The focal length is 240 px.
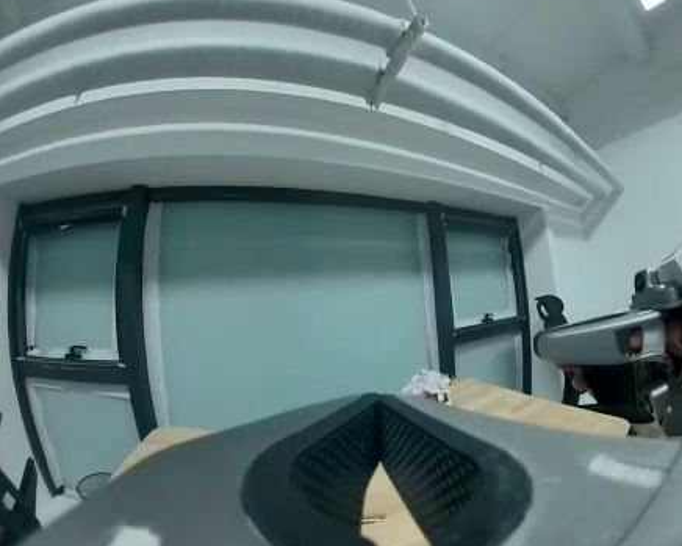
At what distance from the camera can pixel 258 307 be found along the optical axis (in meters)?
1.18

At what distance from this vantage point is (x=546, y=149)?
101.0 centimetres

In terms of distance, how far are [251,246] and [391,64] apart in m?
1.03

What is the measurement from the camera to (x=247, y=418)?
1.08 meters

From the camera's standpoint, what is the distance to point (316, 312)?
124.4 cm

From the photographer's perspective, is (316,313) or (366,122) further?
(316,313)

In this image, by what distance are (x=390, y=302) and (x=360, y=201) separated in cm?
62.1

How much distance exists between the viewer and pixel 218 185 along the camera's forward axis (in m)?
1.14

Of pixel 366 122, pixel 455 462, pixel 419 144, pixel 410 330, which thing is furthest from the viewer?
pixel 410 330

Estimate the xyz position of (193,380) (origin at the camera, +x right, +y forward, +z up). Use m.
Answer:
(-0.756, 1.053, -0.533)

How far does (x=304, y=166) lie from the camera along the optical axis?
1.02 m

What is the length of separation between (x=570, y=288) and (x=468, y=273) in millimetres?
942

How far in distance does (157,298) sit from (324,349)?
903 mm

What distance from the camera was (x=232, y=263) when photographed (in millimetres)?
1176

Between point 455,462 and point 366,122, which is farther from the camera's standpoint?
point 366,122

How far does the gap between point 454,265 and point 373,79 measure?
1.21 meters

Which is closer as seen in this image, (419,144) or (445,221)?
(419,144)

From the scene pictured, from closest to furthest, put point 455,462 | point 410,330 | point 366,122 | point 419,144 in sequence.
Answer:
point 455,462 < point 366,122 < point 419,144 < point 410,330

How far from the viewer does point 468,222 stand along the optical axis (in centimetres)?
150.4

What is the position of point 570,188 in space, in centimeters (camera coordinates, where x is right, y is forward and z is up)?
(192.4, 139.6, 75.0)

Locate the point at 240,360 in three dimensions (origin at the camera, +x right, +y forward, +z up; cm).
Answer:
(-51.5, 112.4, -43.5)

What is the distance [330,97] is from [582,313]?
8.047 feet

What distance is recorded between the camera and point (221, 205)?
1.20 m
